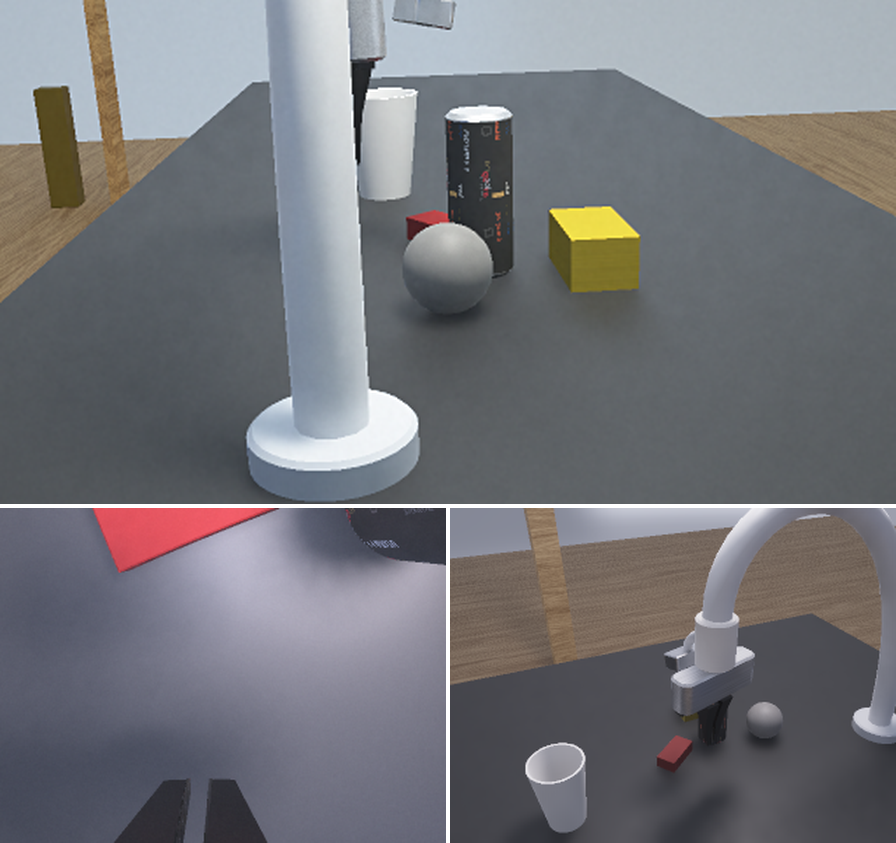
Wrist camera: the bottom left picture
**Question:** Any idea how far the spot at pixel column 229, row 592 is from the spot at pixel column 233, row 723, in inches? Round it. Digits only.
**Answer:** 2

**Question:** Any idea how far the spot at pixel column 250, row 739 is from the spot at pixel column 287, row 539, in inches? Round it. Digits only.
**Answer:** 3

**Question:** Any idea how far the spot at pixel column 213, row 608 is from the spot at pixel column 38, row 539, in inches? Round it. Digits only.
**Answer:** 3

**Question:** The spot at pixel column 229, row 592 is how far from the camera, in inches? Round it. Digits only.
**Answer:** 8

**Question:** Give the depth of the spot at pixel column 213, row 608 relative to the camera. [inches] Round it. Digits only.
**Answer:** 8

